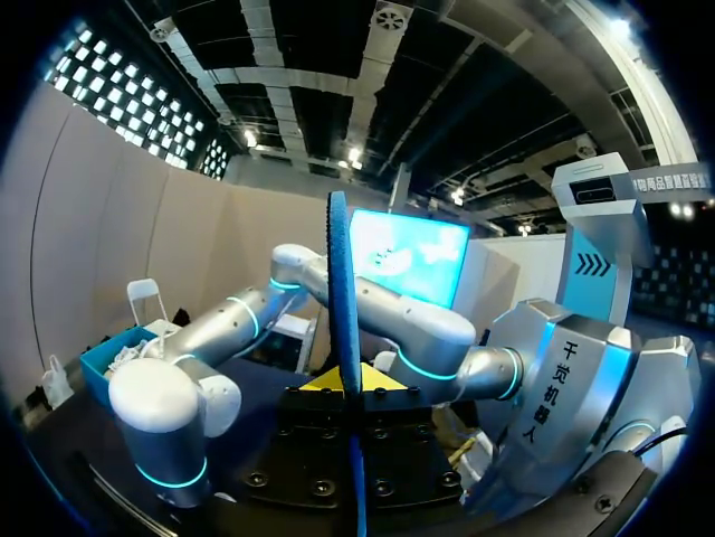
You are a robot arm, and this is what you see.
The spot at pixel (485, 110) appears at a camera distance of 3.89 meters.
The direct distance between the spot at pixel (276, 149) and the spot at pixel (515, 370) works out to 9.37 meters.
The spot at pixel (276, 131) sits 6.70 meters from the camera.
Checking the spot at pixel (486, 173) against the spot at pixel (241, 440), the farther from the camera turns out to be the spot at pixel (486, 173).
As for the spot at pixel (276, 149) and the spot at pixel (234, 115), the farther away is the spot at pixel (276, 149).
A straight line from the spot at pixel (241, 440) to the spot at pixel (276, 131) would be 8.51 meters long.
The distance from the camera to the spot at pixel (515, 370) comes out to 0.40 meters.
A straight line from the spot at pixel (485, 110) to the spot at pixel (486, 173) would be 2.68 meters long.
